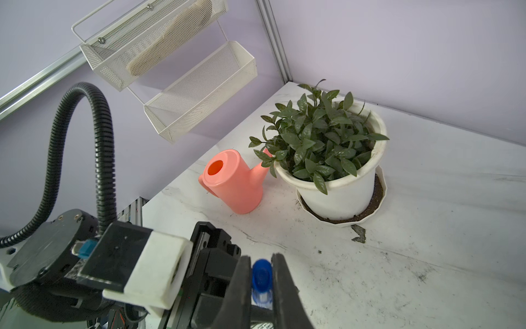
A caption banner slides in from one edge of the photo. From which edge, bottom or top, must it come to cover the blue cap near <262, 269> before the potted plant?
bottom
In a horizontally flipped print of this photo, which half, left or right, should you tell a friend to check for the part of the plant pot near <346, 200>?
left
Is the plant pot near <346, 200> less or more of a hazard to an arm working on the right side of the view than to one on the left?
more
